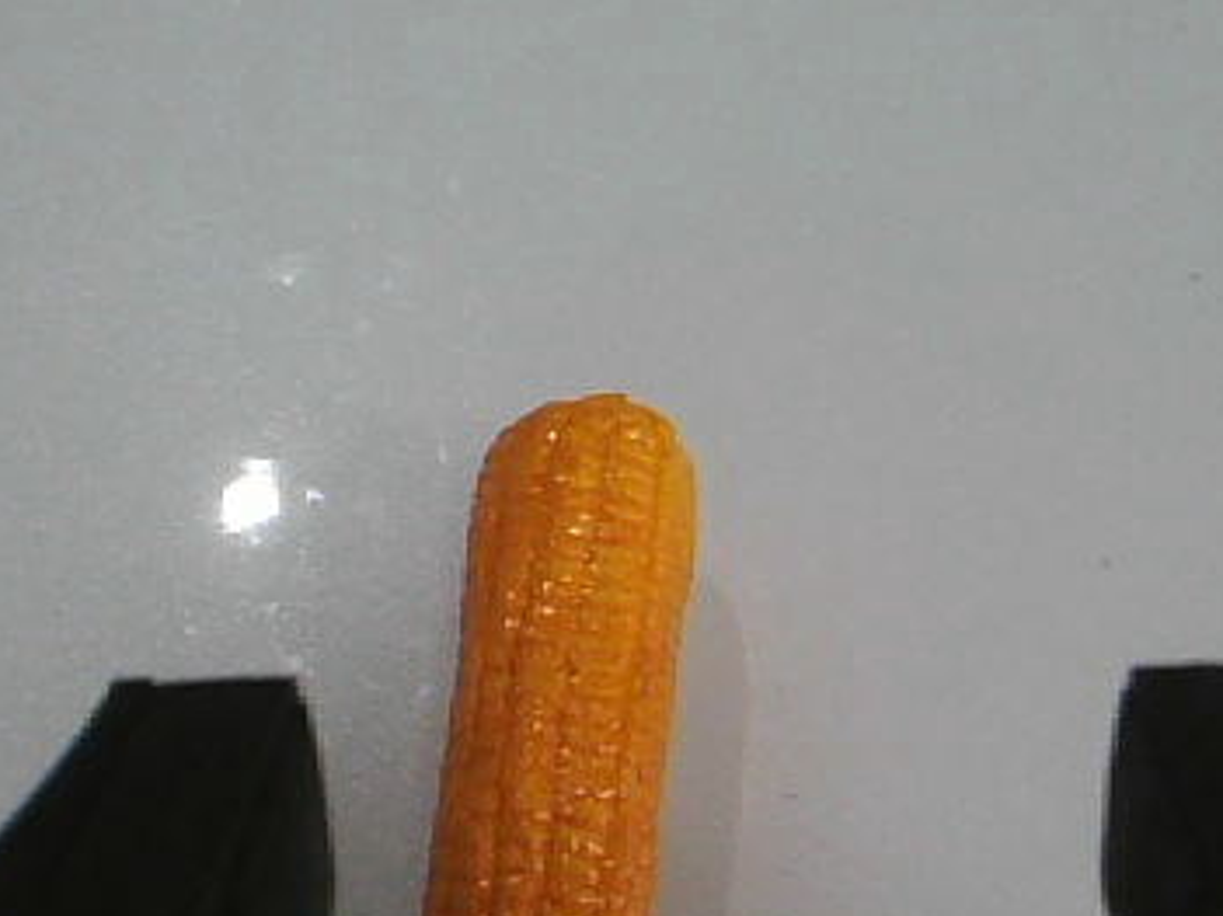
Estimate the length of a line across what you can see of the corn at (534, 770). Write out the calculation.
Actual size ≈ 3.8 cm
Opposite edges: (446, 760), (660, 786)
Size in the image = √((660 − 446)² + (786 − 760)²) = 216 px
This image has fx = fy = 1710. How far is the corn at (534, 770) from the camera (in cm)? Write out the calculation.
Depth = focal length × actual size ÷ size in the image = 1710 × 3.8 ÷ 216 = 30.1 cm
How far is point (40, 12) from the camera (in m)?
0.459
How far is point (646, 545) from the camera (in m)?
0.322
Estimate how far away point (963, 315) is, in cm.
40.5
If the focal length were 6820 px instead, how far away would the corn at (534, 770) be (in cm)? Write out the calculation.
Depth = focal length × actual size ÷ size in the image = 6820 × 3.8 ÷ 216 = 120.0 cm
